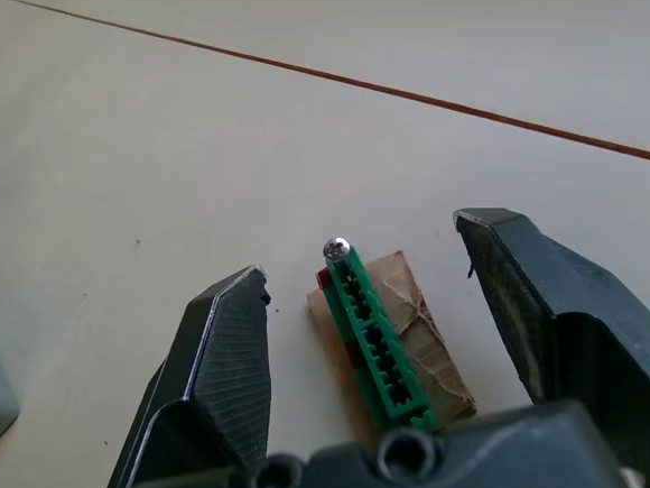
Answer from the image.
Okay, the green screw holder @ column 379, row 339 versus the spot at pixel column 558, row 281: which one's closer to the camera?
spot at pixel column 558, row 281
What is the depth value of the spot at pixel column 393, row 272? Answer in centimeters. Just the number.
12.3
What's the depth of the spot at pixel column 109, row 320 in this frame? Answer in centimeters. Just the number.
16.7
